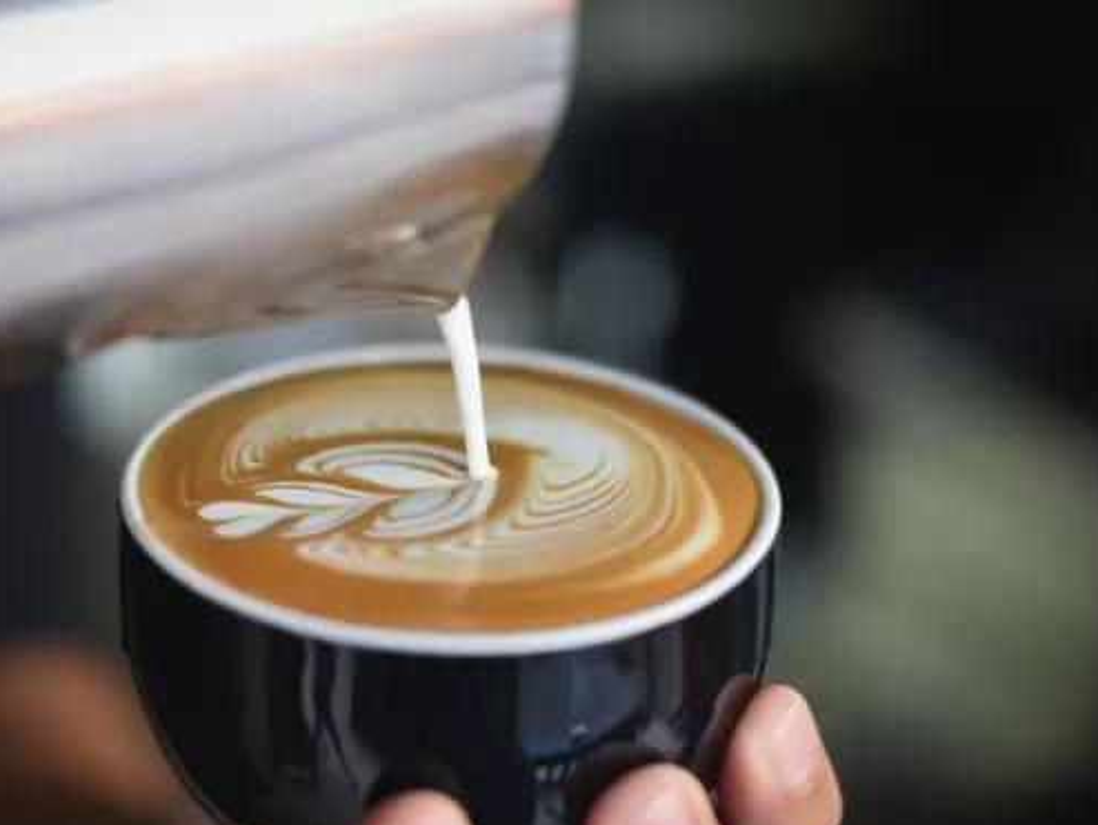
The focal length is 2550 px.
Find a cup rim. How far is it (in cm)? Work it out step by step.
Pixel: (445, 637)
Edge pixels: (121, 508), (779, 525)
Span in the image = sqrt((779 - 121)^2 + (525 - 508)^2) = 658 px
True span ≈ 9.7 cm
Distance = focal length * true span / span in the image = 2550 * 9.7 / 658 = 37.6 cm
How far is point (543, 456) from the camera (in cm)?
44.3
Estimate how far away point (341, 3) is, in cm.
32.5
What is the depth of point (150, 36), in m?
0.316
